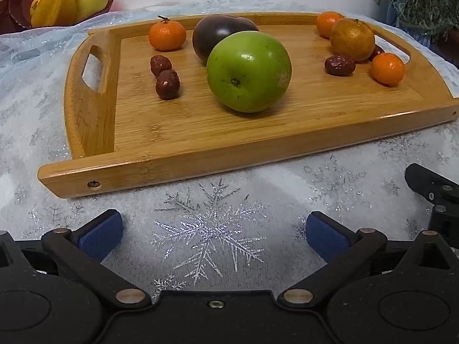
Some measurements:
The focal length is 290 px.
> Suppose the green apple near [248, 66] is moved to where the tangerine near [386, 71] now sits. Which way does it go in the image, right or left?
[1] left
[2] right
2
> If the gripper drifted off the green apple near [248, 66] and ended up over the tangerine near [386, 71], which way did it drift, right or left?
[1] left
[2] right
2
